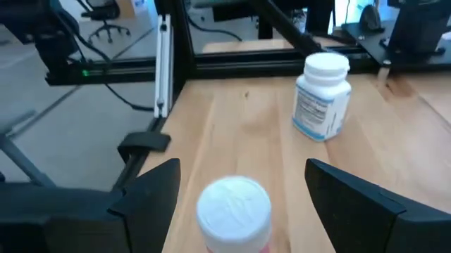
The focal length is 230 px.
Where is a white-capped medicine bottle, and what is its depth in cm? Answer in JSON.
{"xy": [323, 87], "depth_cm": 21.7}
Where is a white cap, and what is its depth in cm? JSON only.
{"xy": [234, 203], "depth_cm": 11.5}
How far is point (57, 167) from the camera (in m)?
1.224
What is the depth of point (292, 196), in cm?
20.1
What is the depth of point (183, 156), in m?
0.254
